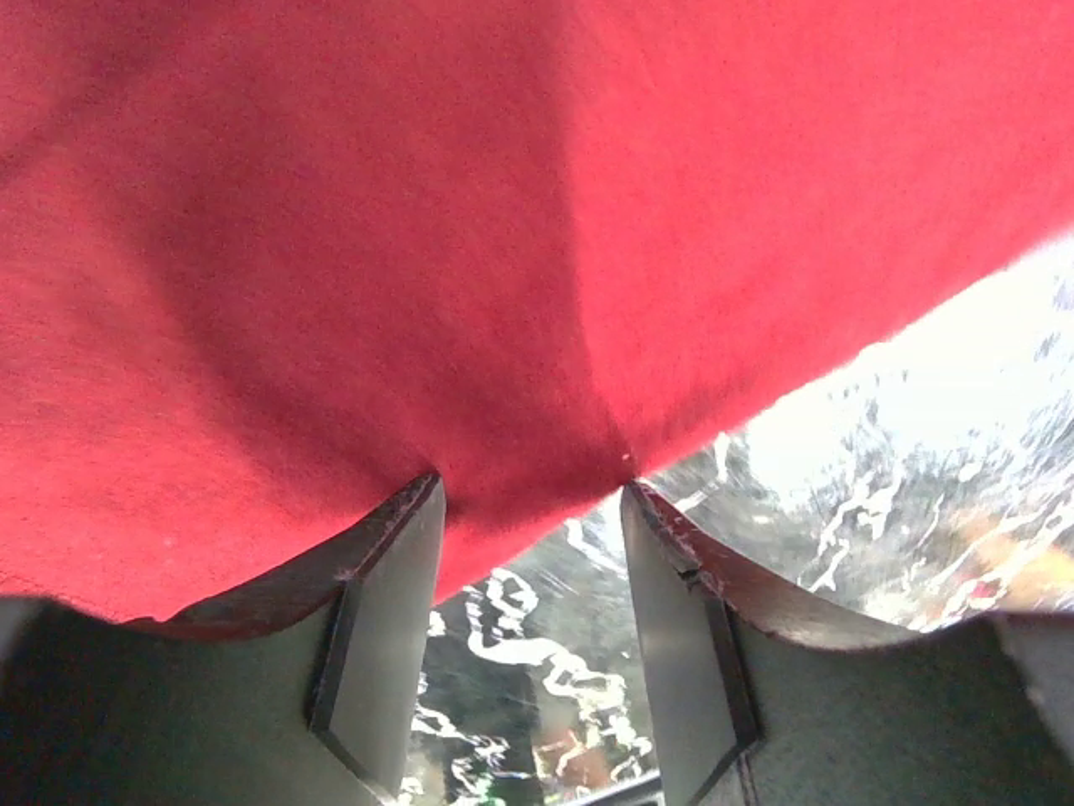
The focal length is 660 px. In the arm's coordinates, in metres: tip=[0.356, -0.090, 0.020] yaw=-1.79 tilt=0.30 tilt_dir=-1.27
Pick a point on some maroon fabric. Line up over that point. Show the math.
Maroon fabric: pixel (333, 251)
Where the gripper would land: (525, 478)
Error right in the picture ≈ -0.032 m
Error up in the picture ≈ 0.061 m
Picture right, in the arm's axes = (cos(yaw), sin(yaw)) = (cos(-1.79), sin(-1.79)) = (-0.217, -0.976)
Picture up, in the arm's axes = (-sin(yaw), cos(yaw)) = (0.976, -0.217)
Move = error right × picture right + error up × picture up = -0.032 × (-0.217, -0.976) + 0.061 × (0.976, -0.217) = (0.066, 0.018) m
Goal = tip + move = (0.356, -0.090) + (0.066, 0.018) = (0.422, -0.072) m
Length of the move = √(0.066² + 0.018²) = 0.068 m
Lined up before moving (within 0.02 m)? 0.068 ≥ 0.02, so no
